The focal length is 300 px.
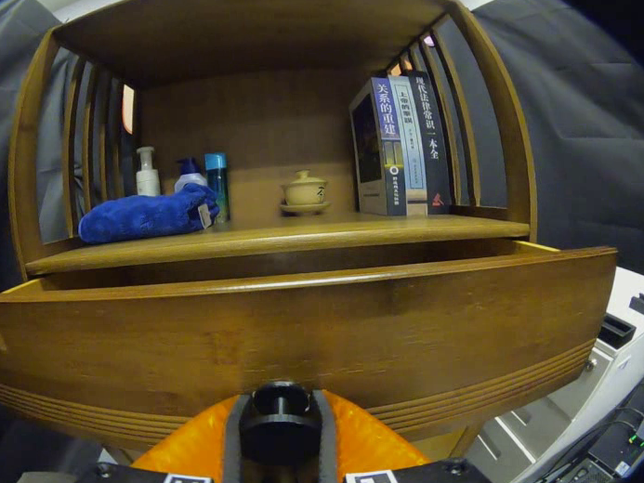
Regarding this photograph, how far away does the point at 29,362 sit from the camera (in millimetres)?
110

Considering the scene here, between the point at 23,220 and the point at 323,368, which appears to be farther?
the point at 23,220

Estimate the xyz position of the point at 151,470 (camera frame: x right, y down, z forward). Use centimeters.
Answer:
(-5.1, 8.0, 5.6)

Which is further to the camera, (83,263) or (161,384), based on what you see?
(83,263)

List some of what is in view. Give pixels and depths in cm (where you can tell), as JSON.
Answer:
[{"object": "small pale lidded teacup", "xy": [304, 190], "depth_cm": 55.6}, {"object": "folded blue cloth", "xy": [147, 214], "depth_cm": 32.5}, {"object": "drawer", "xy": [283, 339], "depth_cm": 13.1}, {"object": "wooden cabinet", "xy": [274, 32]}, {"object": "slim blue-topped can", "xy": [216, 181], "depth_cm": 56.0}, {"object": "white pump bottle", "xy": [147, 173], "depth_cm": 52.7}]

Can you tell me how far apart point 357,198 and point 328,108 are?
25.0 centimetres

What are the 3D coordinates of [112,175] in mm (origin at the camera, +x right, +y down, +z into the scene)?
(-404, -167, 489)

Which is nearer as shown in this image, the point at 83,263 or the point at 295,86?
the point at 83,263

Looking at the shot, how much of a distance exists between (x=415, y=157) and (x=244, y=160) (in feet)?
1.219

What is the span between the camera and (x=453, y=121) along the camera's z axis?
17.34 inches

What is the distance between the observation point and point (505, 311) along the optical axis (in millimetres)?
148

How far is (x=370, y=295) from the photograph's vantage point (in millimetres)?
134

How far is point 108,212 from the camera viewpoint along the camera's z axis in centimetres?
31.9

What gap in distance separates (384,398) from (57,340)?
190 mm

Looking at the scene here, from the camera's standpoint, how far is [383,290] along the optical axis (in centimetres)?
13.5

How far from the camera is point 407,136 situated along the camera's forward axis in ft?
1.427

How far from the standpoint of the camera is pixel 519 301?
149 mm

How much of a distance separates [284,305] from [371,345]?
48 millimetres
